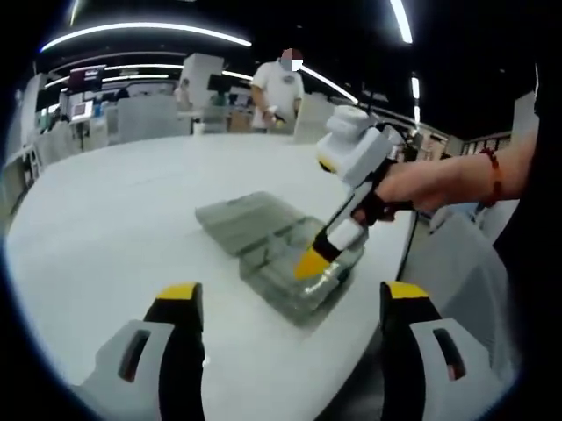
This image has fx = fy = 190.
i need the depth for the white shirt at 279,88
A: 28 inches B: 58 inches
B
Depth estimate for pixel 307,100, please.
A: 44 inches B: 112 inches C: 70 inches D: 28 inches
A
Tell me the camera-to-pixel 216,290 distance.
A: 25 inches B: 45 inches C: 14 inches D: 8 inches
D
